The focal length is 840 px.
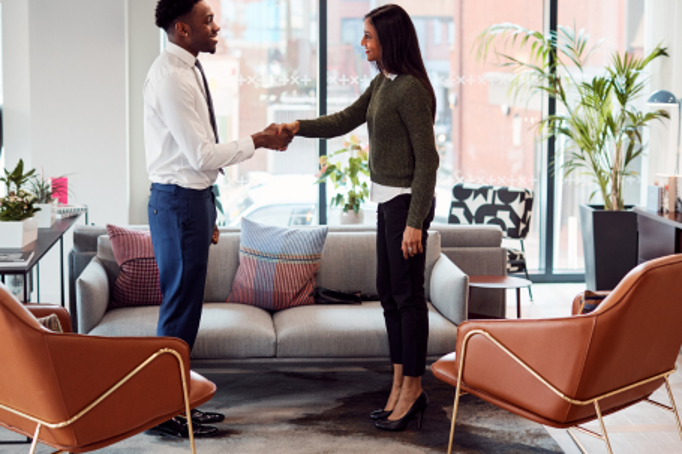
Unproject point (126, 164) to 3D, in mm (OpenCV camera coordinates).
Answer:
(-1473, -432, 5733)

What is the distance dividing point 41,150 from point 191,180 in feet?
9.47

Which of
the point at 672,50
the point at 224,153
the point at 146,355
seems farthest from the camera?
the point at 672,50

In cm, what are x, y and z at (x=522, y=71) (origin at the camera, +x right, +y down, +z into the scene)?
(140, -120, 647)

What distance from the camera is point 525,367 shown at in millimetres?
2779

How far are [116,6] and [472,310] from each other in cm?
316

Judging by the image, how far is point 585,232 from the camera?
579 cm

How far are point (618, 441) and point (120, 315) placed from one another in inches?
85.3

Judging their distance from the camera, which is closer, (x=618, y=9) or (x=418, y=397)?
(x=418, y=397)

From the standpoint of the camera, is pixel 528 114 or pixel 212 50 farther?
pixel 528 114

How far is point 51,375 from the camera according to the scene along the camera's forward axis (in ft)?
7.96

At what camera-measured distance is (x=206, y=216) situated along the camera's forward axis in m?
3.24

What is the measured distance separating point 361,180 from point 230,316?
2.82 meters

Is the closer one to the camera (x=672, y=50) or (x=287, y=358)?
(x=287, y=358)

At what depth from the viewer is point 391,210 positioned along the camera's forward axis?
3.27 meters

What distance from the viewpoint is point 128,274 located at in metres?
3.88

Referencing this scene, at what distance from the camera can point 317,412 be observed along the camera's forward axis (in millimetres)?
3616

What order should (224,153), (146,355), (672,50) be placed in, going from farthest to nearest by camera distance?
1. (672,50)
2. (224,153)
3. (146,355)

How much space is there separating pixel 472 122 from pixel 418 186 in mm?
3585

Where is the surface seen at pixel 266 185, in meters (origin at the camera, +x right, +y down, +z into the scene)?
(-0.59, -0.33, 6.59)

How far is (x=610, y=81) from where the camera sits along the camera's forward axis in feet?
18.6

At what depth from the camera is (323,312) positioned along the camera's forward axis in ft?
12.5

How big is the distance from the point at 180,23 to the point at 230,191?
3399mm
